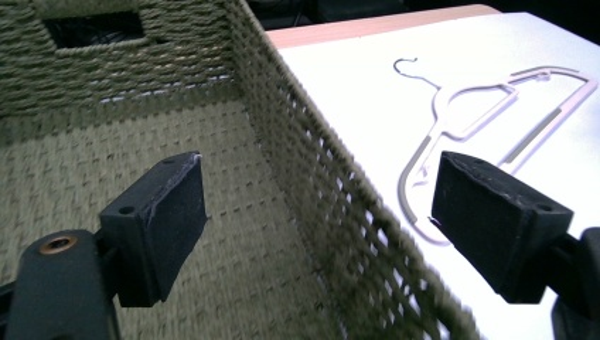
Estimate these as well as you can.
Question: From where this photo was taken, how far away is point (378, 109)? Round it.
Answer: 0.38 metres

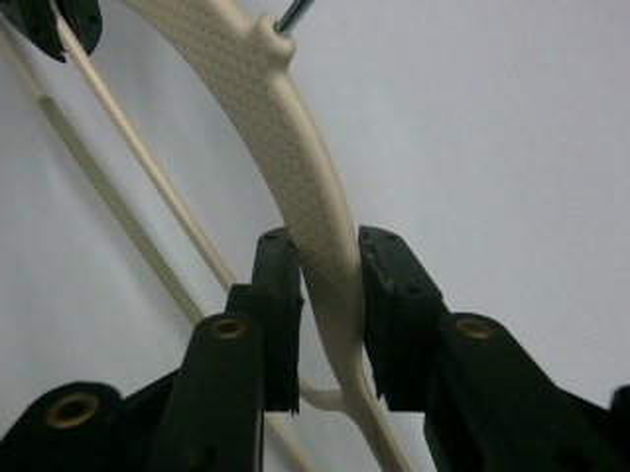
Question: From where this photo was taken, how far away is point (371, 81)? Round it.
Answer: 0.25 metres

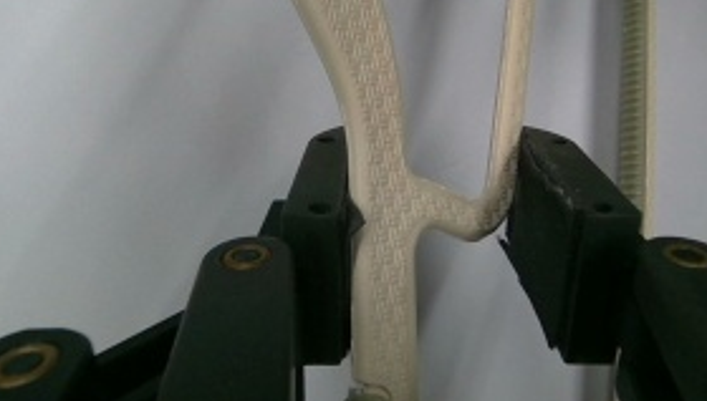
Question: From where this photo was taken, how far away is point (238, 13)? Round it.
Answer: 0.14 metres

